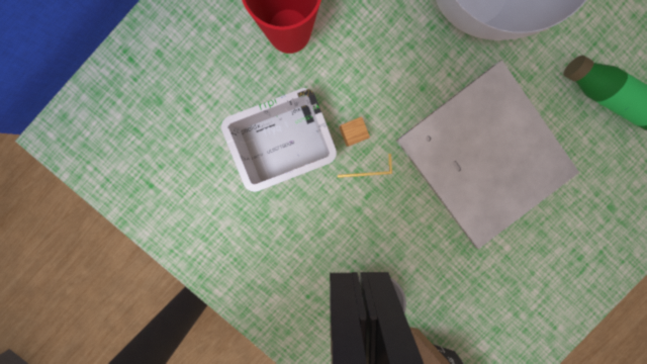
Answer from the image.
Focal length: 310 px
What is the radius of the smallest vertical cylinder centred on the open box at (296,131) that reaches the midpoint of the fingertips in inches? 3.2
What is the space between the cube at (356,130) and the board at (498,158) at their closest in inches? 1.6
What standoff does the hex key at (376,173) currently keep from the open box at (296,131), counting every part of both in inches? 0.9
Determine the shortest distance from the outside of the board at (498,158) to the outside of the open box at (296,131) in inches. 3.5
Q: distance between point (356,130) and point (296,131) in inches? 3.2
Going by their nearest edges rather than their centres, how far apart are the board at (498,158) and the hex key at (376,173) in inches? 0.6
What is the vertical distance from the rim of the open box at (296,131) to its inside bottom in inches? 2.5
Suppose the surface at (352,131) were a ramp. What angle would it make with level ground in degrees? 0
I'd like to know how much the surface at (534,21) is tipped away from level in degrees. 63
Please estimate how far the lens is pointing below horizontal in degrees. 85
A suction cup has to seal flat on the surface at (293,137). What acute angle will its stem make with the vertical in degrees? 0
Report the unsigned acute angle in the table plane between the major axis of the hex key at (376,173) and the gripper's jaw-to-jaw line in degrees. 3
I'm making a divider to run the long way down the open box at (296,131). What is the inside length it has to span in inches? 3.8
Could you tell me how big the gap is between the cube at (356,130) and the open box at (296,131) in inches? 0.8
